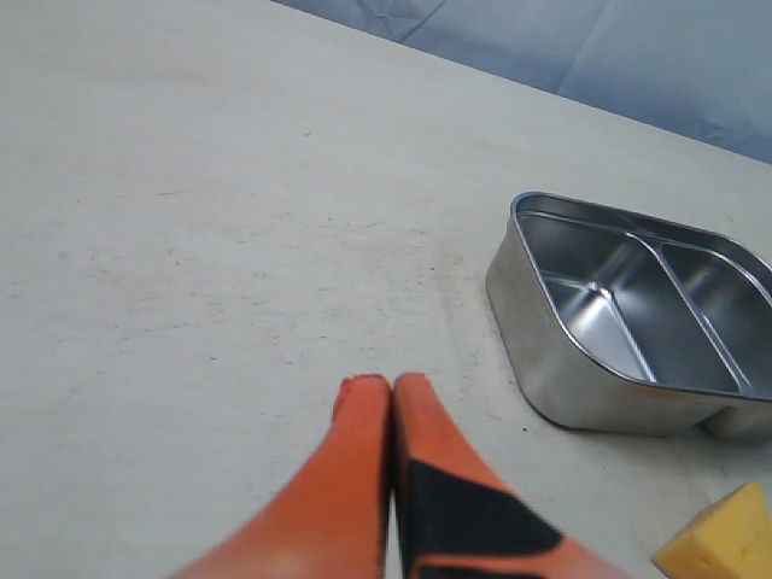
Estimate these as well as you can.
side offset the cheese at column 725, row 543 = Right 0.153 m.
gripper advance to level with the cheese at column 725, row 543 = 0.109 m.
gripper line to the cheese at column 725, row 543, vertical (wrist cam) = Down 0.143 m.
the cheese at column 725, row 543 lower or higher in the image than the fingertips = Lower.
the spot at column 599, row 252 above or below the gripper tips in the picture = Above.
